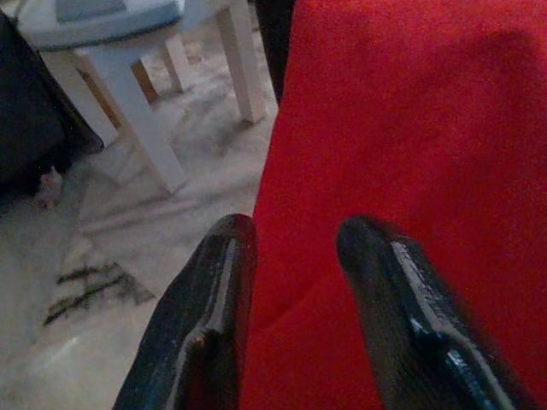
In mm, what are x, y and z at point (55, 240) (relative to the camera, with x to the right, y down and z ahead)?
(-472, 79, 743)

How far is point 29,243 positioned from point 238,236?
2.790 feet

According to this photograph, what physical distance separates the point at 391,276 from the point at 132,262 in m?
0.69

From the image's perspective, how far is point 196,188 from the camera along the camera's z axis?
0.77m

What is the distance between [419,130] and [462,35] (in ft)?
0.17

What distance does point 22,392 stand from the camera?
0.56 metres

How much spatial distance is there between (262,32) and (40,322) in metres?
0.63

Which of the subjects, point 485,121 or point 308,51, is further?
point 308,51

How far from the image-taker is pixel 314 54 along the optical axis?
0.812 ft

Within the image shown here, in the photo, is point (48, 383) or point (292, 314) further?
point (48, 383)

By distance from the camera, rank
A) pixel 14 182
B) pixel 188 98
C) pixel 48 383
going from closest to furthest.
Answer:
pixel 48 383 < pixel 14 182 < pixel 188 98

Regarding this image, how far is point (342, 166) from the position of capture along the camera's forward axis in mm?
237

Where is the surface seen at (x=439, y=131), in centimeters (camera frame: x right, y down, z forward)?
(9.1, -4.0, 19.1)

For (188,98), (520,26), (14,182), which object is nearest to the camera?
(520,26)

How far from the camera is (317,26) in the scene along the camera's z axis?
0.802 feet

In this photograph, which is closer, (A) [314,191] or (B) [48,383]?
(A) [314,191]

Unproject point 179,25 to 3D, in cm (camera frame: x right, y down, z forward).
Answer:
(-14.7, -27.6, 53.2)

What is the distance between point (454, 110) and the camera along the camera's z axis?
18.5 centimetres

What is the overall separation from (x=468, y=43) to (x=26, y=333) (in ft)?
2.53

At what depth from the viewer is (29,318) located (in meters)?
0.64

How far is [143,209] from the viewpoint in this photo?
75.6 centimetres

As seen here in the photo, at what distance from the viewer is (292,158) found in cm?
27.1

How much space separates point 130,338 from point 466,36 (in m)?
0.62
